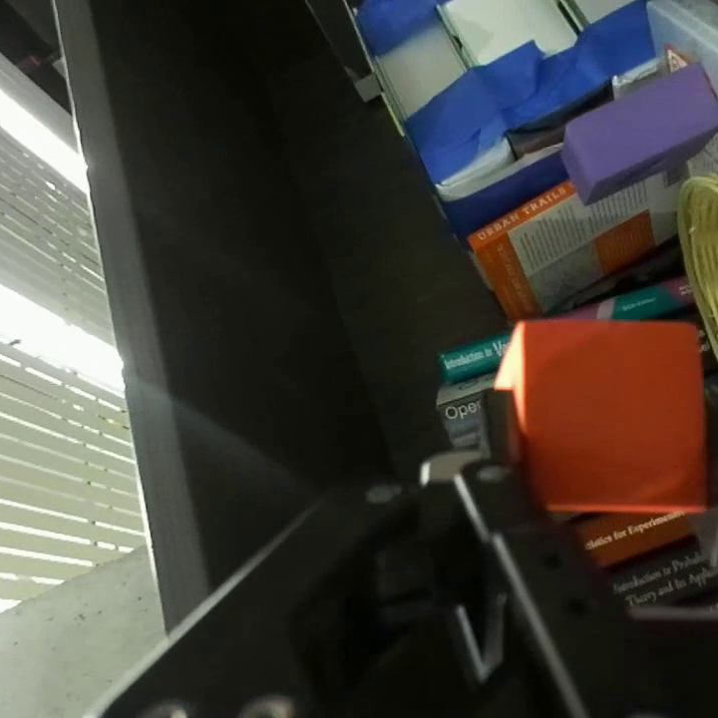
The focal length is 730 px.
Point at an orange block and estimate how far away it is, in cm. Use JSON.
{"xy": [610, 403], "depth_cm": 14.8}
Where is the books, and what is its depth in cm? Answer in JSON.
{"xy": [660, 578], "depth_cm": 44.4}
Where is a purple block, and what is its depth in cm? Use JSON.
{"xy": [644, 130], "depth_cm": 38.4}
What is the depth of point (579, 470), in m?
0.146
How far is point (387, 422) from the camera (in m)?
0.707
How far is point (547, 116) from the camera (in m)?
0.457
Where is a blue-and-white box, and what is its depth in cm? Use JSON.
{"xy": [491, 99], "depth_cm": 47.4}
